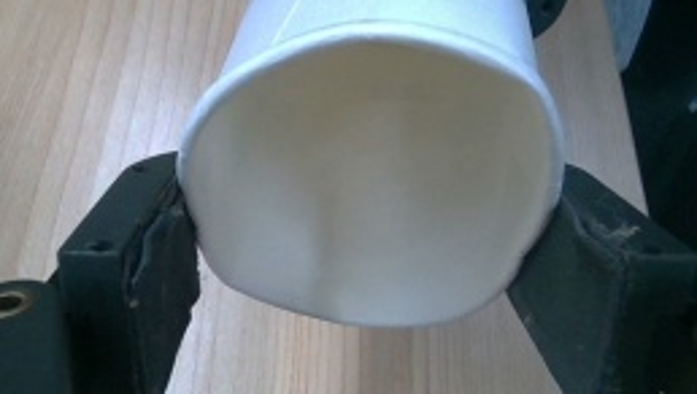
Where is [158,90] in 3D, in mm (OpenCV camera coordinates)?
(-79, -44, 239)

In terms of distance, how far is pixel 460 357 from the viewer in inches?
7.79

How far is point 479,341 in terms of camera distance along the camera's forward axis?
0.201 metres

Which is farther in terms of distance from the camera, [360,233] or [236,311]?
[236,311]

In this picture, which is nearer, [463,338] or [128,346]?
[128,346]

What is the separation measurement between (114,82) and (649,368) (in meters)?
0.224

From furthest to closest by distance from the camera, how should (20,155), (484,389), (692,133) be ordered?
(692,133) → (20,155) → (484,389)

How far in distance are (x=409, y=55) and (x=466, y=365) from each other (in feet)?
0.475

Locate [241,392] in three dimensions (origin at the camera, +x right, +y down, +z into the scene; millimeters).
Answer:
(-35, 64, 189)

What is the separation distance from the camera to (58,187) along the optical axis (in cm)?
21.7

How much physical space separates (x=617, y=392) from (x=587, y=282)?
15 millimetres

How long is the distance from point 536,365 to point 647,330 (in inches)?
5.21

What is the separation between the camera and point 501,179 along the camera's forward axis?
0.283 ft

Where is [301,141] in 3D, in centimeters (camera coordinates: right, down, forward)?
(-0.7, -0.8, 8.4)

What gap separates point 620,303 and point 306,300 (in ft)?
0.158

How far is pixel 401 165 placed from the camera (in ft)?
0.283

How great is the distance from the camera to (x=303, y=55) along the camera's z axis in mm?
75

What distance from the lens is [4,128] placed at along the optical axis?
227mm

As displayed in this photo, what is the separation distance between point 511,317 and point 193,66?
0.527 feet

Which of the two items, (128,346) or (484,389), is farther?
(484,389)

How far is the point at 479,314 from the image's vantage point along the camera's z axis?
0.672 ft

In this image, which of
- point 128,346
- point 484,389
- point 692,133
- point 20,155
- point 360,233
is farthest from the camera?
point 692,133

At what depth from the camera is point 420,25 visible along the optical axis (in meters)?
0.075
